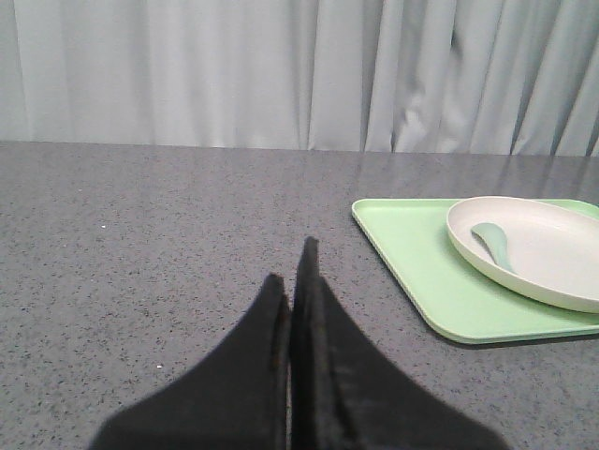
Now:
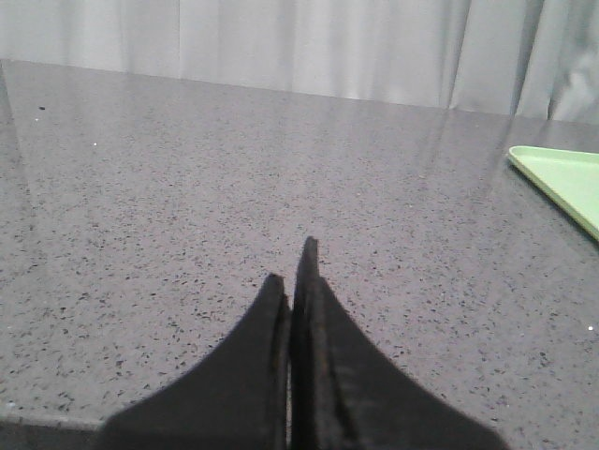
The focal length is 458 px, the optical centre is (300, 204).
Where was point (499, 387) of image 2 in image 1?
out of view
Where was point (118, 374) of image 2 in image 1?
out of view
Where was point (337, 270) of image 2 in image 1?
hidden
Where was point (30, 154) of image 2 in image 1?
out of view
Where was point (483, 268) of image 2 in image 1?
hidden
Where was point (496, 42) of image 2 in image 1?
[341, 90]
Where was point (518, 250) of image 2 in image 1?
hidden
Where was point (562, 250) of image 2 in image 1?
[386, 317]
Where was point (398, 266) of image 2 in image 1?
hidden
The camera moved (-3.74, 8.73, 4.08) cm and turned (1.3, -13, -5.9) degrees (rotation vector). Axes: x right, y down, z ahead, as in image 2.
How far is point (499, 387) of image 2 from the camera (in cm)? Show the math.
In image 1: out of view, so can't triangulate
Estimated depth ≈ 20.8 cm
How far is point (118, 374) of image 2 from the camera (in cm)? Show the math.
In image 1: out of view, so can't triangulate
Estimated depth ≈ 19.4 cm
